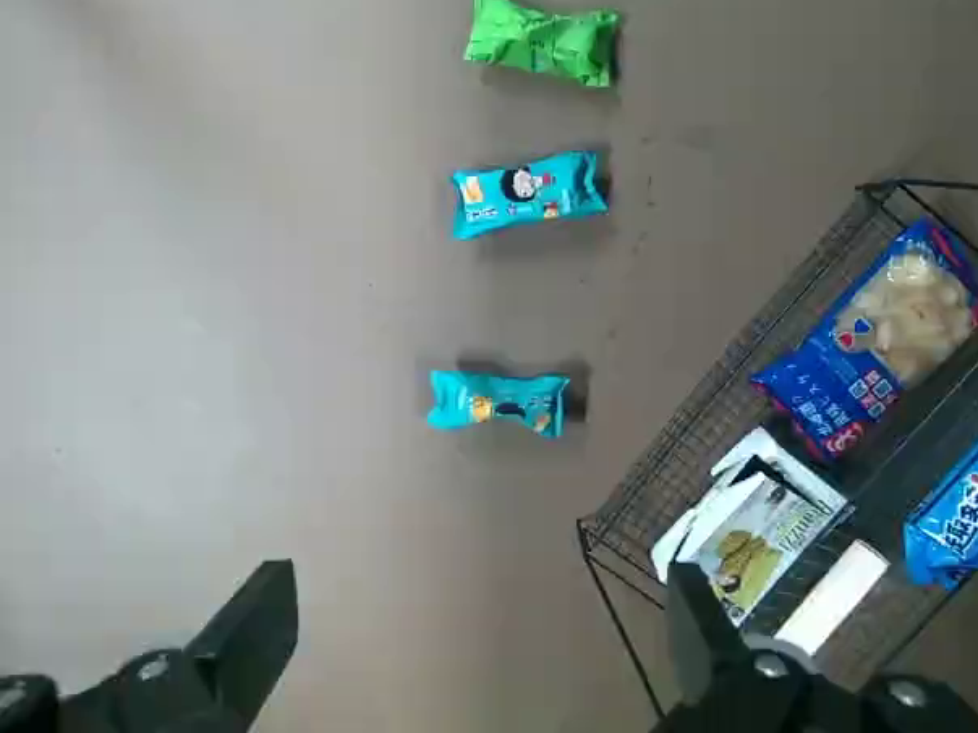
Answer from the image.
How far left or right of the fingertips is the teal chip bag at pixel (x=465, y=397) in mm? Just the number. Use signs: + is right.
-40
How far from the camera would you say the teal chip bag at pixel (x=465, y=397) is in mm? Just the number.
536
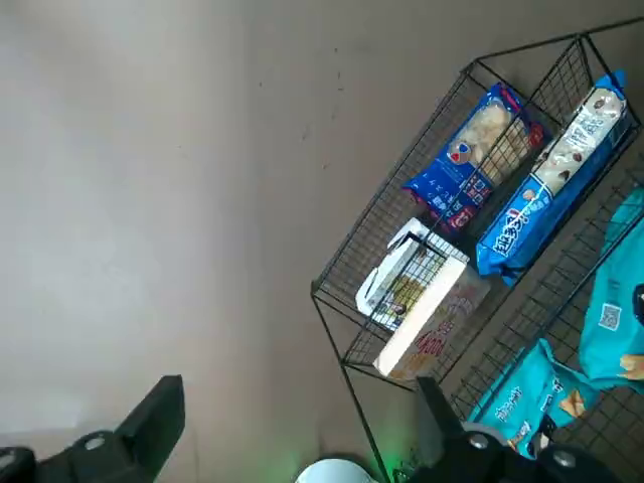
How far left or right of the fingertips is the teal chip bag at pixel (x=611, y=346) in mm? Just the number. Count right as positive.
185
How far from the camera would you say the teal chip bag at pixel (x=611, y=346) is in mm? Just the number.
237
